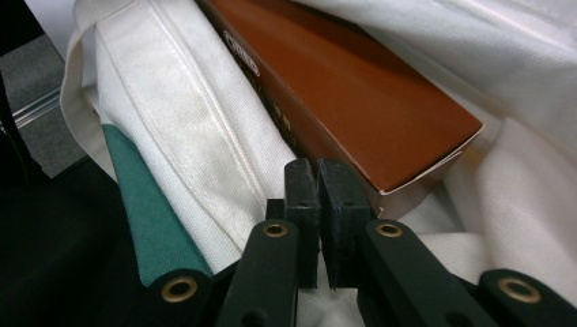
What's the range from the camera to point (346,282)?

Roughly 7.8 cm.

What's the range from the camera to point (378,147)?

Roughly 10.4 cm.

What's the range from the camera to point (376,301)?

Roughly 6.4 cm.

